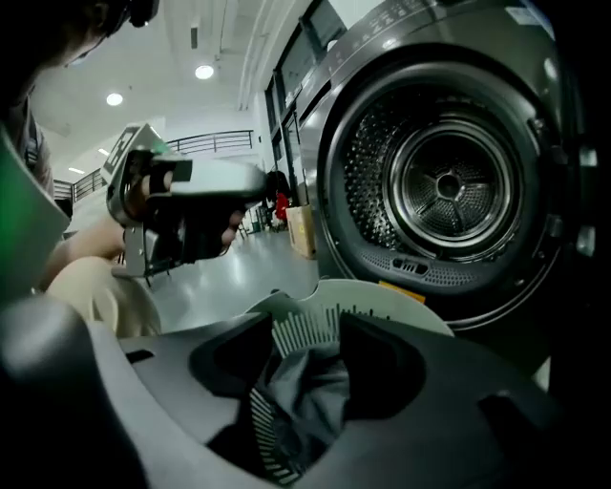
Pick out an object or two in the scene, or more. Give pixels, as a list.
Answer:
- drum [450, 186]

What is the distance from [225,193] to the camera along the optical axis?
0.098m

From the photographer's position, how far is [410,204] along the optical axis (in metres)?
0.578

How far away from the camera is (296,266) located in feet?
3.896

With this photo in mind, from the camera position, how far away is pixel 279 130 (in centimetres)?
306.4

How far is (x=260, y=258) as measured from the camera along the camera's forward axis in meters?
1.578

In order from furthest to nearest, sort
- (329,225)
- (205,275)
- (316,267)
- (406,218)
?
(205,275) > (316,267) > (406,218) > (329,225)

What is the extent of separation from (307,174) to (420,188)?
0.512 meters

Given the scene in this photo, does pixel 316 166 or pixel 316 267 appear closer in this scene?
pixel 316 166

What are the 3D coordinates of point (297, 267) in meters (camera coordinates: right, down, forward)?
(-0.062, 0.218, 1.172)

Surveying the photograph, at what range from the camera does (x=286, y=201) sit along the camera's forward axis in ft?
9.965

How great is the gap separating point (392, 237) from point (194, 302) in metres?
1.286

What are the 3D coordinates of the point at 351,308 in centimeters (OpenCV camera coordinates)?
(11.0, 15.6, 31.0)

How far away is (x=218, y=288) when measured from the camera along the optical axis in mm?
984

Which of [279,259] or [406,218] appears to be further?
[279,259]

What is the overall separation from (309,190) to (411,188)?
49.9 cm

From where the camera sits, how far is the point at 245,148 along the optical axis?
4237 mm

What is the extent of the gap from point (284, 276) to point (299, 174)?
241.8 cm
